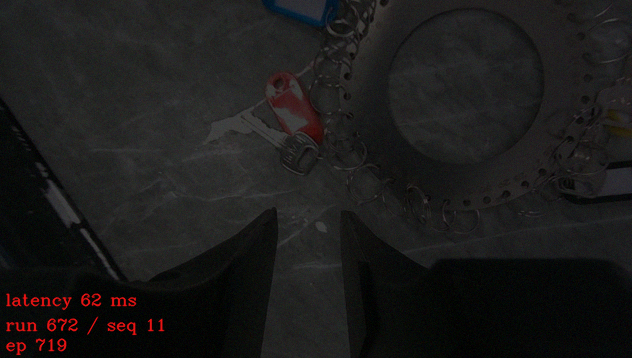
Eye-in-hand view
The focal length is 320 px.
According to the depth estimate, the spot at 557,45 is 17.6 cm from the camera.
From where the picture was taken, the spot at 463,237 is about 19.4 cm away.
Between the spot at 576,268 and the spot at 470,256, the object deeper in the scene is the spot at 470,256.
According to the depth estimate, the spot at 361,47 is 18.6 cm from the camera.
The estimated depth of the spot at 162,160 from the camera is 20.7 cm.
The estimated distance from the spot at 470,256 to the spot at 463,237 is 1.3 cm.
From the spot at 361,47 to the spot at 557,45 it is 10.7 cm.
